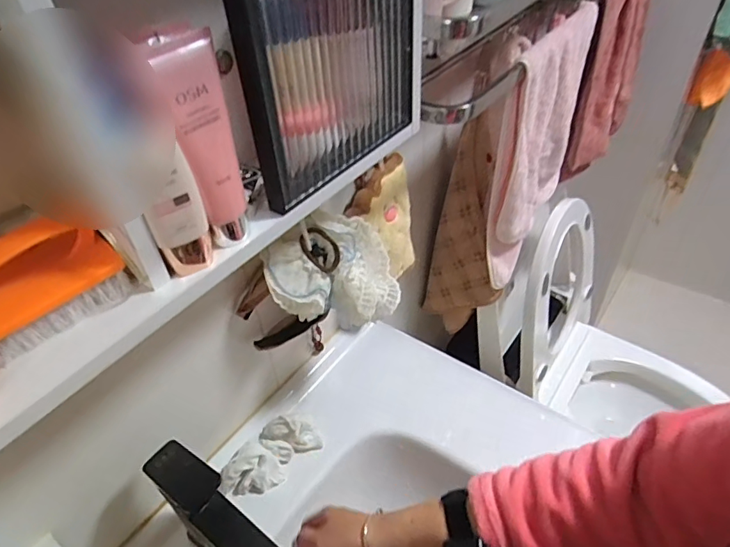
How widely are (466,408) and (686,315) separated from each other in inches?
67.47

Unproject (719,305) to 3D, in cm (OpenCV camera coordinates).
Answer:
(136.2, 12.5, 198.5)

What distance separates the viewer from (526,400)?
0.710 m

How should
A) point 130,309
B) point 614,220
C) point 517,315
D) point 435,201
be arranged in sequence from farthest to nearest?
point 614,220
point 517,315
point 435,201
point 130,309

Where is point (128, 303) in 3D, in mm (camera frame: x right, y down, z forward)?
(-174, 22, 349)

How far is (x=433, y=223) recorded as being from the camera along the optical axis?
1095 millimetres

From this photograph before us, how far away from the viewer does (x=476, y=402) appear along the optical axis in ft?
2.390

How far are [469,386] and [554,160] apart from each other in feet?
1.491

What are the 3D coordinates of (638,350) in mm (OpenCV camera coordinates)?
(696, 198, 1303)

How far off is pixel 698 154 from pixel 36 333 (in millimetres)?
1898

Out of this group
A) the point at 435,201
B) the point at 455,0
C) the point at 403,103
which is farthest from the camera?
the point at 435,201

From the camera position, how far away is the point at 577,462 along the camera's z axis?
0.408 m

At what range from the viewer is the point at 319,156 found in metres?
0.434

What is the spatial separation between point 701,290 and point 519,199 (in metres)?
1.578

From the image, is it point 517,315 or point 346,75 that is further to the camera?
point 517,315

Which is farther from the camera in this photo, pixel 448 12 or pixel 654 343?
pixel 654 343

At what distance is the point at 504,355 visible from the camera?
112.4 centimetres

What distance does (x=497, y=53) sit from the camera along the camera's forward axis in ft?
2.793

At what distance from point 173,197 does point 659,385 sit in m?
1.314

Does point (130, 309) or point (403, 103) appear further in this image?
point (403, 103)

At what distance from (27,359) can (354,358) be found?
515 mm

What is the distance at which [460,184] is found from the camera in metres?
0.871

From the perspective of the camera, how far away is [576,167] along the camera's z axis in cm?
106.5
